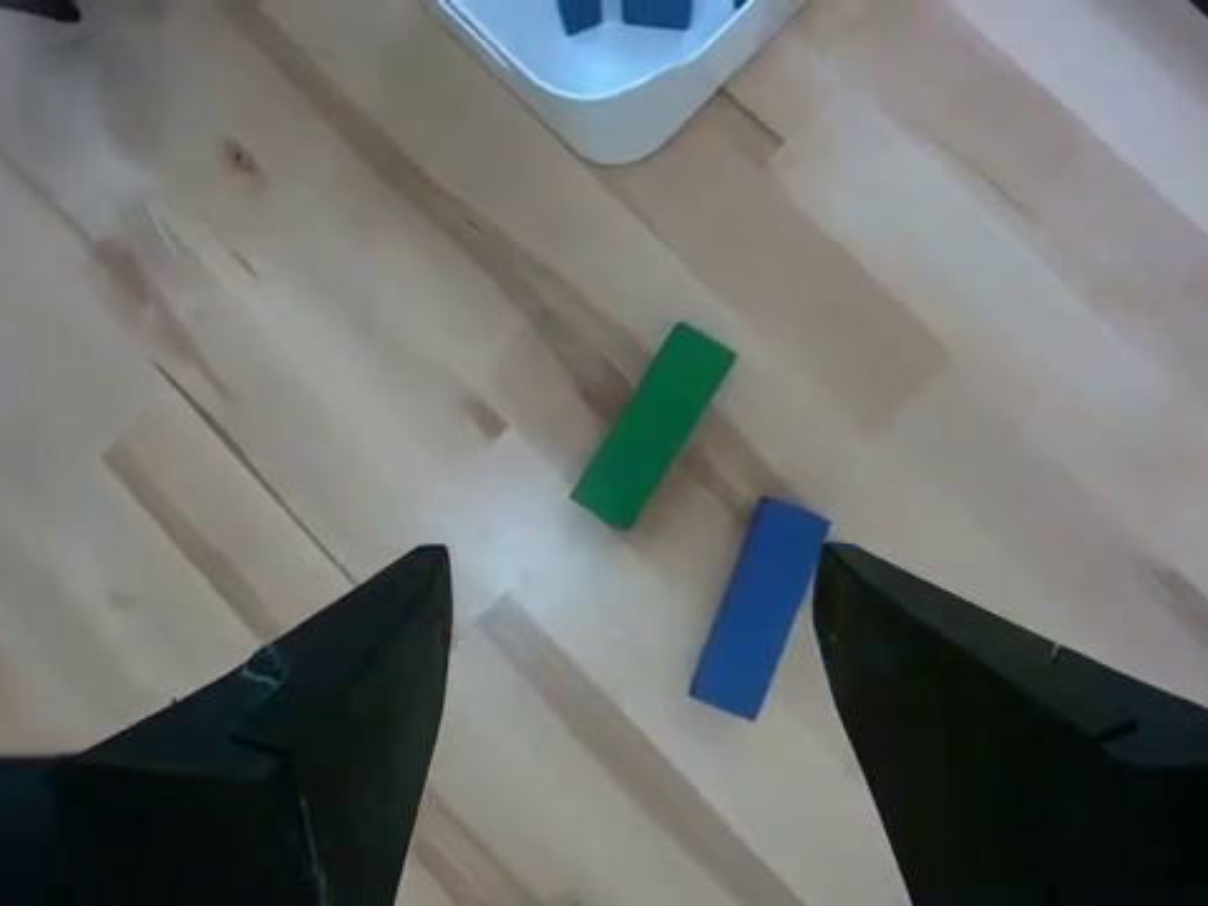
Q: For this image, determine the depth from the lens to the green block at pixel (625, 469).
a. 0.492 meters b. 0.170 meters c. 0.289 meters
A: c
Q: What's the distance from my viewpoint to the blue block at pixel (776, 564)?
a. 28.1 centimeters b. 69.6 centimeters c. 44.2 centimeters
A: a
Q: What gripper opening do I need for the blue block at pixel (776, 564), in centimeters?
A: 2.5 centimeters.
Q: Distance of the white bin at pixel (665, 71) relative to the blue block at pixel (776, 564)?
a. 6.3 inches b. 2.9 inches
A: a
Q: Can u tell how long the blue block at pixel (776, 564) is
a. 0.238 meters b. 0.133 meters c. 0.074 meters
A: c
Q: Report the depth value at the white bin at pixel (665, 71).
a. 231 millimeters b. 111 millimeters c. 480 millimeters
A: a
